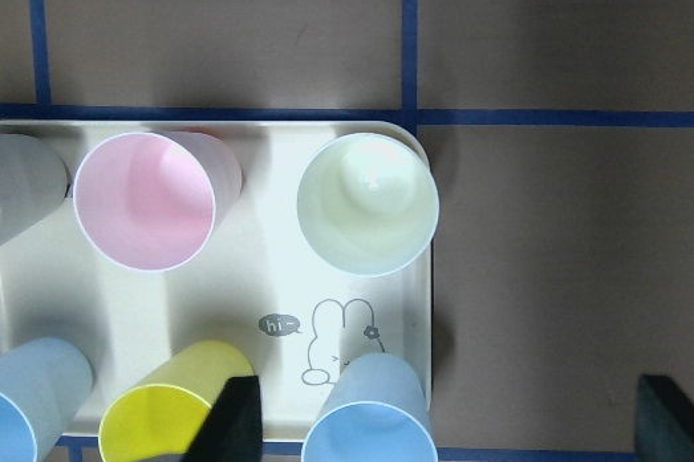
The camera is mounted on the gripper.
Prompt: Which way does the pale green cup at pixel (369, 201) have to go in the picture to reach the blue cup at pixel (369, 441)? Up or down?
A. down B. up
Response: A

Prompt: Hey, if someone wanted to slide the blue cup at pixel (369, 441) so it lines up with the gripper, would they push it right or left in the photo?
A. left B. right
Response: B

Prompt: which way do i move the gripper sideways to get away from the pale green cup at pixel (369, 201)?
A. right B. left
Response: A

